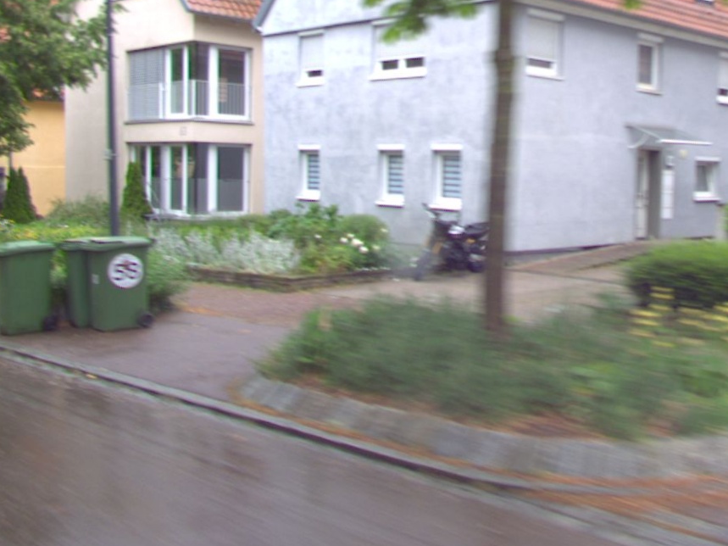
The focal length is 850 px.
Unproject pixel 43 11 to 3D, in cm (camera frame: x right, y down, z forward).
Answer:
(-574, -464, 1609)

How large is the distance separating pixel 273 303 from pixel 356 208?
662 cm

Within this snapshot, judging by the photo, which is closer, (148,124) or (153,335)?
(153,335)

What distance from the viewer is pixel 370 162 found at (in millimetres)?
18537

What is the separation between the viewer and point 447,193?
56.8ft

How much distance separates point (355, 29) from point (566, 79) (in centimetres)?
491

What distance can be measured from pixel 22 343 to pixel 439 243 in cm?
682

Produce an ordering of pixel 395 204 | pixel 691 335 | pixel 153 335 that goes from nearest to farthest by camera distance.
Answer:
pixel 691 335
pixel 153 335
pixel 395 204

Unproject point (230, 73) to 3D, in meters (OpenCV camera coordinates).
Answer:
(-4.46, -6.59, 29.18)

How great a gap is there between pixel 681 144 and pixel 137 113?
16.6 m

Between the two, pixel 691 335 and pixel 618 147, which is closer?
pixel 691 335

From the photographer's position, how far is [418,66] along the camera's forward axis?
17770 millimetres

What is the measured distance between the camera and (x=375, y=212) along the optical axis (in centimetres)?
1850

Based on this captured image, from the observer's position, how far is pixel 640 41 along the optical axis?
1823 cm

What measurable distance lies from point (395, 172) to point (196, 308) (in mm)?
6976

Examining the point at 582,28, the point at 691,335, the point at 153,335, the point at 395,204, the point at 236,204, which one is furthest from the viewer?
the point at 236,204

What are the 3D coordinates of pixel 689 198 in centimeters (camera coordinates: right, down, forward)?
(798, -174, 1985)

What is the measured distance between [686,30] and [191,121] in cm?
1372

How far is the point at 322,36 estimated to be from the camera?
19.7 m

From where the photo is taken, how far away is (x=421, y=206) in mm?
17390

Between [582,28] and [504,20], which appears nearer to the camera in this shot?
[504,20]

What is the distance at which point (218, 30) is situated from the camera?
24.4 m

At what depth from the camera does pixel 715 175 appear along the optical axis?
20727mm
